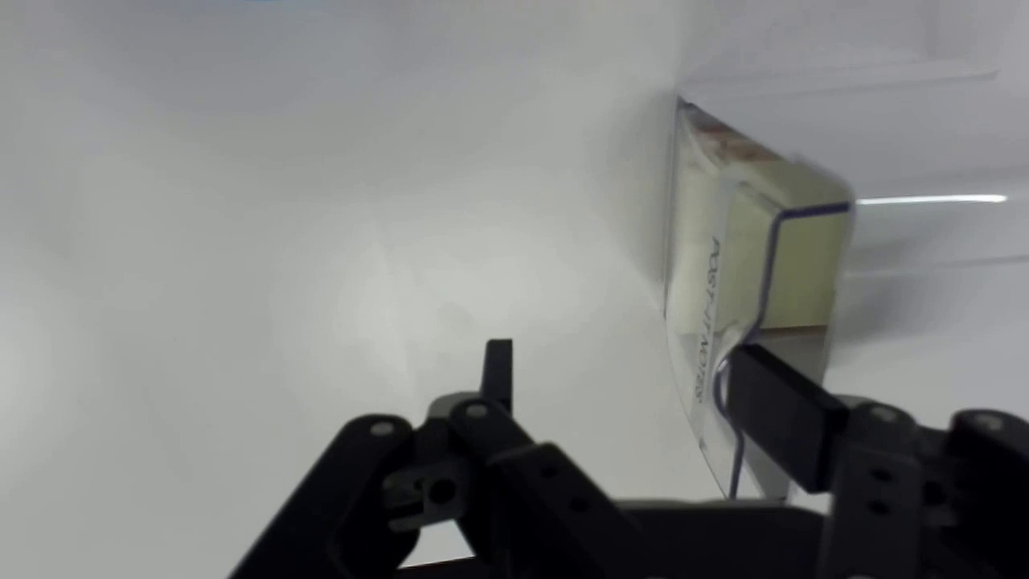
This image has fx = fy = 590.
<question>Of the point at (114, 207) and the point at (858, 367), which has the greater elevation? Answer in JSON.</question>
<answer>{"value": "point at (858, 367)"}</answer>
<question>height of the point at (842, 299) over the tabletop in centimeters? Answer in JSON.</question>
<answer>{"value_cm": 13}</answer>
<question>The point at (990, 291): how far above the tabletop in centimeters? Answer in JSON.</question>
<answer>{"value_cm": 13}</answer>
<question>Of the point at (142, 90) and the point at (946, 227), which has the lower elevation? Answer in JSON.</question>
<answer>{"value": "point at (142, 90)"}</answer>
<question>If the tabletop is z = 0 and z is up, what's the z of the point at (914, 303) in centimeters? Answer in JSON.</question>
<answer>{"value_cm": 13}</answer>
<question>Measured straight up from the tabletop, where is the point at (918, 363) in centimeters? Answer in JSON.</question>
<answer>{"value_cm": 13}</answer>
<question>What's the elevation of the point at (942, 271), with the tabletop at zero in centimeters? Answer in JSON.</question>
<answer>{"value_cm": 13}</answer>
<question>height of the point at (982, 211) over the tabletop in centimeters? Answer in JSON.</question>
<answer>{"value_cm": 13}</answer>
